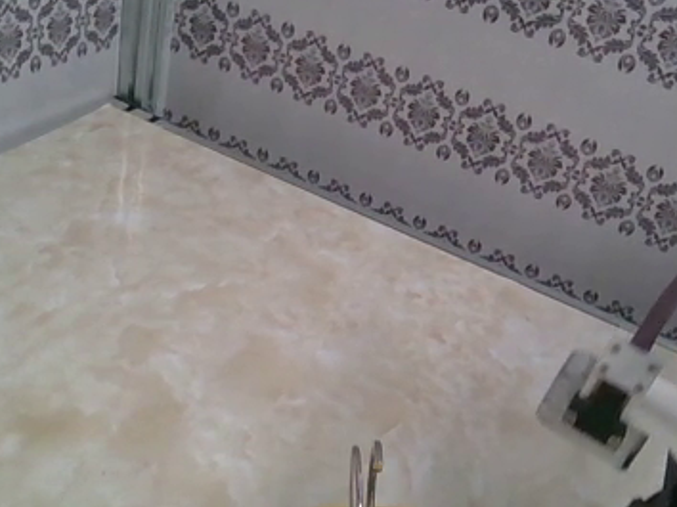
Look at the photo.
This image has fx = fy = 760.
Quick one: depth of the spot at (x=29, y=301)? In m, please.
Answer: 0.482 metres.
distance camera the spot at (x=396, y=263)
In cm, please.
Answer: 61.4 centimetres.
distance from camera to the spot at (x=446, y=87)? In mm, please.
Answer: 680 millimetres.
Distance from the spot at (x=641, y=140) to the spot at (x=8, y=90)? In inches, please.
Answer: 21.2 inches.
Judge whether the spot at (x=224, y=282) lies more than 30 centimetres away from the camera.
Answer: Yes.
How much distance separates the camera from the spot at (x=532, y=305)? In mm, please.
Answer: 609 millimetres.
